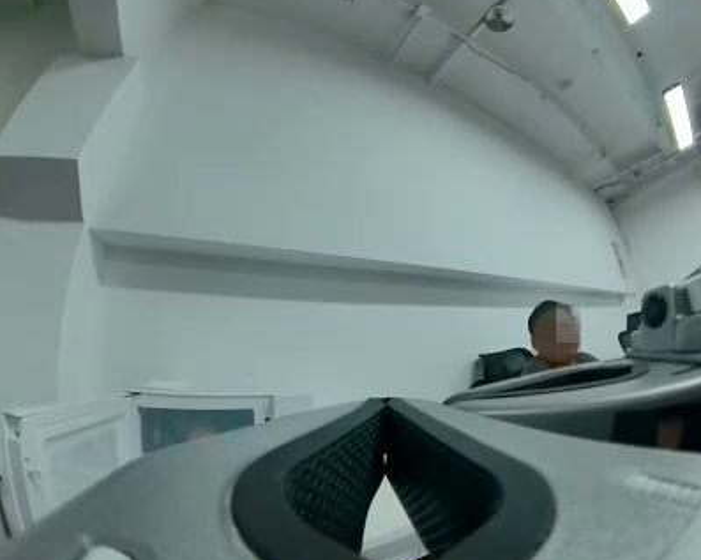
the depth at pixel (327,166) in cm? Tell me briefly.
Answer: I'd estimate 112.6 cm.
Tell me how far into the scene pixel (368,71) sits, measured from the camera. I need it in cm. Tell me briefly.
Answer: About 147.4 cm.
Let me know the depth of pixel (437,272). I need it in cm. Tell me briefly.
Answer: Roughly 129.4 cm from the viewpoint.
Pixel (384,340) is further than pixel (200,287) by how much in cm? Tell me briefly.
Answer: Around 21.3 cm, I think.
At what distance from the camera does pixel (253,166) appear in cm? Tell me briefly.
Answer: It's 99.3 cm away.
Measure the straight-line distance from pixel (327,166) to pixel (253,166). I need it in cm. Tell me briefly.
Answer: Roughly 31.8 cm.
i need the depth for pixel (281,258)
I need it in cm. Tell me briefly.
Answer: Roughly 105.1 cm from the viewpoint.
